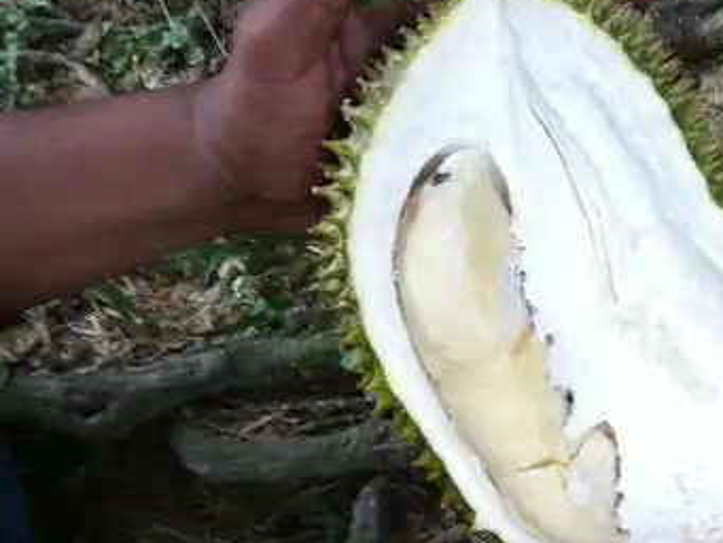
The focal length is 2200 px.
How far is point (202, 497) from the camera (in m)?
0.937
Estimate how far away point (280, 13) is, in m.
0.676
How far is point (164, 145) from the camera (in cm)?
74.9
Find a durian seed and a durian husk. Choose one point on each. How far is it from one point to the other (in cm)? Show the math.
Durian seed: at (459, 266), depth ≈ 68.1 cm
Durian husk: at (707, 151), depth ≈ 67.4 cm
Gap in the image plane ≈ 8.4 cm
Depth gap = 68.1 - 67.4 = 0.7 cm
Straight-line distance = √(gap in the image plane² + depth gap²) = √(8.4² + 0.7²) = 8.4 cm
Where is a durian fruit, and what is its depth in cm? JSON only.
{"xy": [613, 444], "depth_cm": 71.1}
